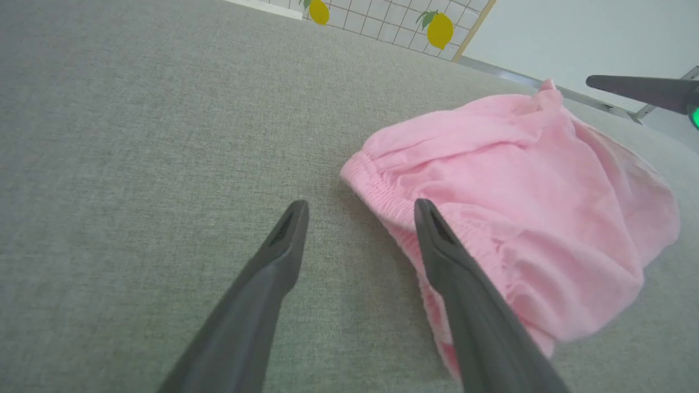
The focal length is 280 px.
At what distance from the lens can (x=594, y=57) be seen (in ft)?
3.359

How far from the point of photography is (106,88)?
15.8cm

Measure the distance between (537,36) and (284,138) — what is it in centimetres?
117.3

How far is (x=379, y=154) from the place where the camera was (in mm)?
154

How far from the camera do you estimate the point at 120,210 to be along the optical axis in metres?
0.125

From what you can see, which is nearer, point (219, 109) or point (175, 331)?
point (175, 331)

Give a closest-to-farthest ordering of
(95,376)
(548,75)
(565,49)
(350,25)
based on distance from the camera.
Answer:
(95,376) → (350,25) → (565,49) → (548,75)

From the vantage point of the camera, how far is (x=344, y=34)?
0.940 feet

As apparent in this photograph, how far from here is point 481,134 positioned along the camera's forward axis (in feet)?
0.606

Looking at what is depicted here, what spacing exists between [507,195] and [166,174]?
192 millimetres

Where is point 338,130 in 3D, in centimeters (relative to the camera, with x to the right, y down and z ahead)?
(-0.8, -4.5, 19.1)

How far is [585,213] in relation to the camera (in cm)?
18.0

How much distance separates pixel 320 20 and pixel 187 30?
0.606 m

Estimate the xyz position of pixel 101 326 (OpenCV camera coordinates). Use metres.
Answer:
(-0.094, 0.050, 0.103)

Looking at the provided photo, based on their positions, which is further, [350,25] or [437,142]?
[350,25]

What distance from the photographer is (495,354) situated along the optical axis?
0.060m

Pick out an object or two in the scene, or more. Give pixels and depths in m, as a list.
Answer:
- waistband [386, 205]: 0.140 m
- garment [527, 210]: 0.167 m

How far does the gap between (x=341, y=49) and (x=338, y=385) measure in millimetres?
261
